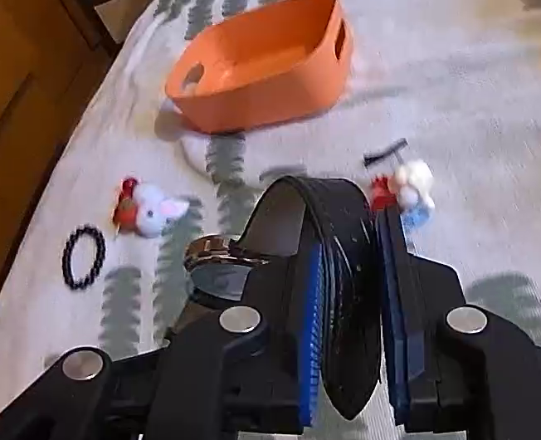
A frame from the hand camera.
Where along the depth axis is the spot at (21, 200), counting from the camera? Estimated at 1248 millimetres.
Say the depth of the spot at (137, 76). It's about 706 millimetres away.
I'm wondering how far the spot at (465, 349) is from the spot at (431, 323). Around 10 millimetres, point to point.
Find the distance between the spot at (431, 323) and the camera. The camera is 85 millimetres from the spot at (431, 323).
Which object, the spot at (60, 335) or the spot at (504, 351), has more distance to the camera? The spot at (60, 335) sits farther back.
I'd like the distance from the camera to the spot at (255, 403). Roughly 76 millimetres.
